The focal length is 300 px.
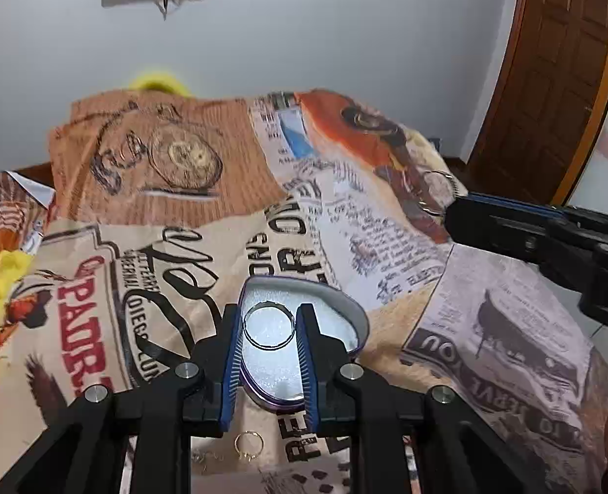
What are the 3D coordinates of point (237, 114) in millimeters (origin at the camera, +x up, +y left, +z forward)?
(301, 144, 625)

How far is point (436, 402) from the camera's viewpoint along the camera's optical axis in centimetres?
6.7

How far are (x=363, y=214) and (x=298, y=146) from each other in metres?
0.308

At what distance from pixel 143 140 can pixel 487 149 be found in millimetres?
2163

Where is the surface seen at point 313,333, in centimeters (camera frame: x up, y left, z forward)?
(-3.0, -0.4, 10.2)

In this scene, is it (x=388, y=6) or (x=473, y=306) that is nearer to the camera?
(x=473, y=306)

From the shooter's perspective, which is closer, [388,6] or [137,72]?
[137,72]

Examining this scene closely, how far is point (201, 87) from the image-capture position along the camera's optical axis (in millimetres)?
1111

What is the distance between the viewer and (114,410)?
59mm

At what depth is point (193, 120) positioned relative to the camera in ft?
1.726

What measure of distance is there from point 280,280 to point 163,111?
41.7cm

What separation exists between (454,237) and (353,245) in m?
0.209

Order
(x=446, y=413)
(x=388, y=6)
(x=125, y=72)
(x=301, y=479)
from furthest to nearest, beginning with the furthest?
(x=388, y=6), (x=125, y=72), (x=301, y=479), (x=446, y=413)

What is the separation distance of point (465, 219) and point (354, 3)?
1.464 metres

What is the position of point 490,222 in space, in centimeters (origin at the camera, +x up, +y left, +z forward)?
(0.9, -7.0, 9.7)

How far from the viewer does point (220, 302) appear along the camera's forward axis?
0.234 metres

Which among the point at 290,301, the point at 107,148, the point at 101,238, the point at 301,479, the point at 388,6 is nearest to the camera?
the point at 301,479

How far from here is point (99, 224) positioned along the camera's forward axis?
0.337m

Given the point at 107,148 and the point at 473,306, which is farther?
the point at 107,148

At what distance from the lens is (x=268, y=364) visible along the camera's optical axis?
0.197 meters

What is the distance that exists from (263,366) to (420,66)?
177.7 centimetres

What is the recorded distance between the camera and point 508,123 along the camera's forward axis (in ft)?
5.134

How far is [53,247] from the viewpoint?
0.289 meters
